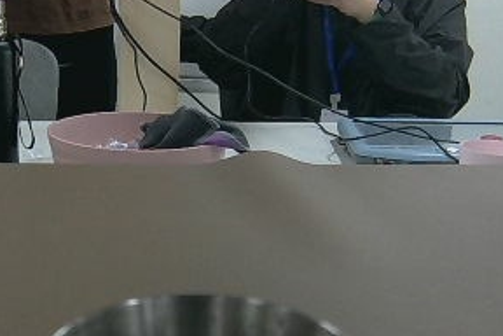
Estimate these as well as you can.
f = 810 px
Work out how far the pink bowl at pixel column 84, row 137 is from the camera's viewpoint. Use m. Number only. 0.929
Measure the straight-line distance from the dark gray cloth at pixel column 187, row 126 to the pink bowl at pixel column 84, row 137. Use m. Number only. 0.161
